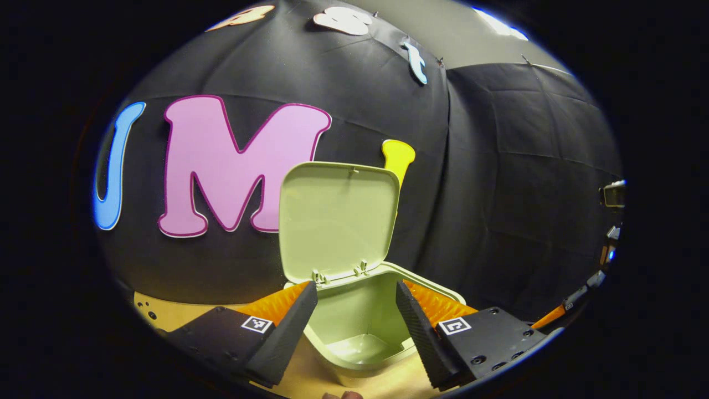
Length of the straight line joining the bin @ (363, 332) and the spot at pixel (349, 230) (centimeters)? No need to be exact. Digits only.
40
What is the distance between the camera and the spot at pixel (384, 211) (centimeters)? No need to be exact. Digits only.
29
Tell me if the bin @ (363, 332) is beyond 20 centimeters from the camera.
yes
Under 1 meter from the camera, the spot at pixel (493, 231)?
yes
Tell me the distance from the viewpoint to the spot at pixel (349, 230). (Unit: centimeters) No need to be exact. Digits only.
26
